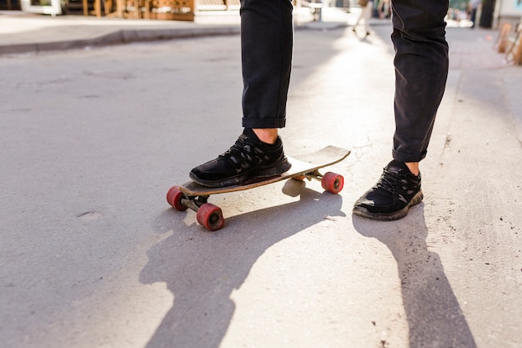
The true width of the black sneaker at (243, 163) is 0.12 m.
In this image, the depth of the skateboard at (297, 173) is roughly 2.29 m.
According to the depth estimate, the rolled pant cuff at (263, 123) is 2.22 m from the camera.
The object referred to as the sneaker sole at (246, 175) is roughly 0.29 m long.
